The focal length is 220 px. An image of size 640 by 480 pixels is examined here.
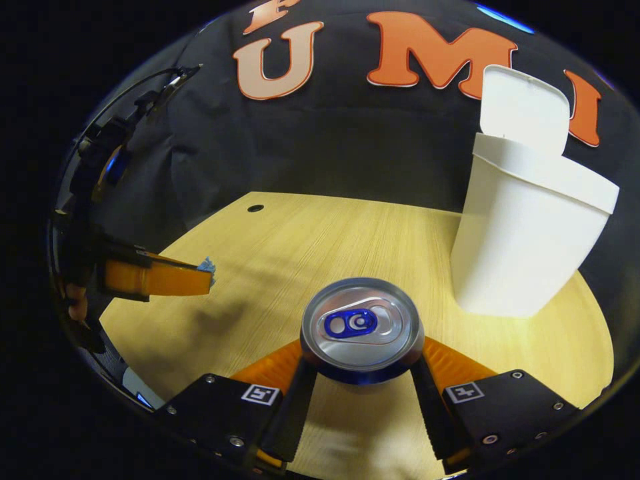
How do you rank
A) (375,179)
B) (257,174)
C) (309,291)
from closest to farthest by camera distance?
(309,291) < (375,179) < (257,174)

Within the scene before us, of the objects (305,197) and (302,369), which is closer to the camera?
(302,369)

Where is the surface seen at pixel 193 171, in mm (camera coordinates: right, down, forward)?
(-441, -262, 597)

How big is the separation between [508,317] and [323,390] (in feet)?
0.996

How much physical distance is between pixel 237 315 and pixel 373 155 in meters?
0.510

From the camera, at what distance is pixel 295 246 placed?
465 millimetres

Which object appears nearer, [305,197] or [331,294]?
[331,294]

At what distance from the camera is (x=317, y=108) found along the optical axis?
0.451 m

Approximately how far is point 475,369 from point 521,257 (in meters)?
0.201

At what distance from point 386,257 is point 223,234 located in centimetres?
42.3

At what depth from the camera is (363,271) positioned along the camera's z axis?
371 millimetres

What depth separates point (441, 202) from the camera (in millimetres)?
524

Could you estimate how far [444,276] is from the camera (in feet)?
1.072

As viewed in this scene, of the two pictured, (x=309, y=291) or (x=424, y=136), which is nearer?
(x=309, y=291)

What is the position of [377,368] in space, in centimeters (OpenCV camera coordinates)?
(2.3, 6.8, 8.0)

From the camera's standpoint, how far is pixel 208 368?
0.721 ft

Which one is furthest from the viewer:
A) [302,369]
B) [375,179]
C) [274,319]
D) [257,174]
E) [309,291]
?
[257,174]

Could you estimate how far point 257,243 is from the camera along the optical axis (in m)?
0.488

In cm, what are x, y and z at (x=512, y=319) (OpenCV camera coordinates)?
(29.6, 14.4, 21.1)

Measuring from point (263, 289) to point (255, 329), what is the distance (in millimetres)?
91

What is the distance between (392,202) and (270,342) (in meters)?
0.524

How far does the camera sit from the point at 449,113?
0.331 metres

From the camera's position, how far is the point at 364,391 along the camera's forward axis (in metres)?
0.183
